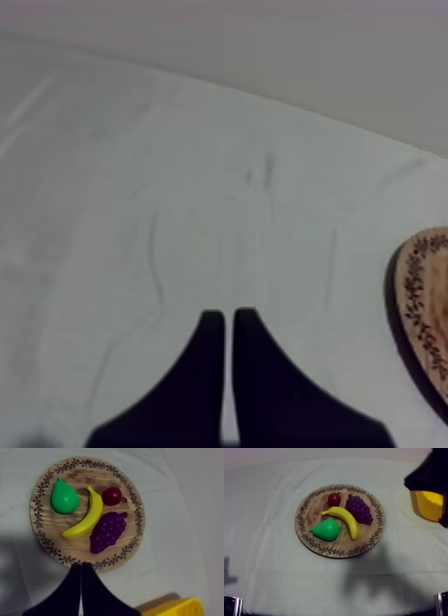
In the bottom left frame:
The range from the camera to the tan wooden board at (47, 530) is 42.4 centimeters.
The width of the green pear at (64, 498) is 7.0 centimeters.
Seen from the camera, the green pear at (64, 498) lies at a depth of 41.3 centimeters.
